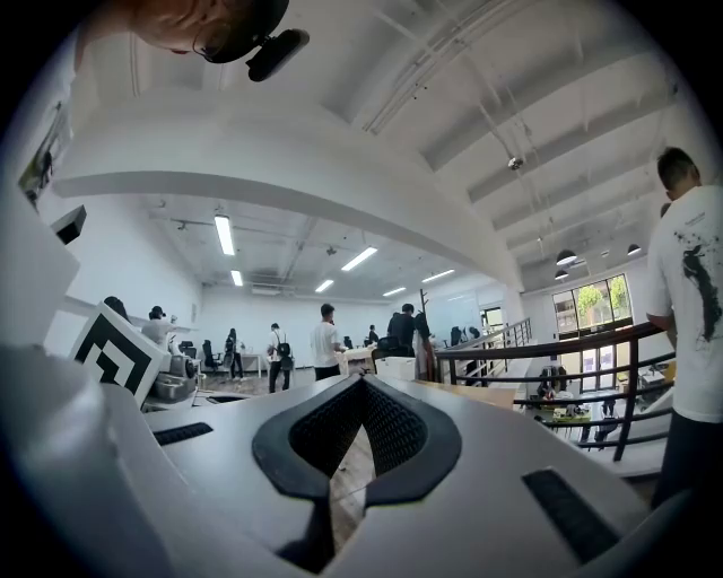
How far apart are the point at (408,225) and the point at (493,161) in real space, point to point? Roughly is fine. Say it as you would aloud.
two hundred fifty-seven centimetres
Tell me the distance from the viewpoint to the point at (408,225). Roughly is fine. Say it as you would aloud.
one hundred fifty centimetres
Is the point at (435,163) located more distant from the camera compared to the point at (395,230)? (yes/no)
yes
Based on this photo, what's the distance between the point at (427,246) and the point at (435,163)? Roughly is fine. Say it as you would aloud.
one hundred fifty-five centimetres
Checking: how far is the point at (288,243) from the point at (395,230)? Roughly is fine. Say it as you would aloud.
three hundred six centimetres
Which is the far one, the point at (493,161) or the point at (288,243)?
the point at (288,243)
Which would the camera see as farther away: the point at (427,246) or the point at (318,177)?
the point at (427,246)
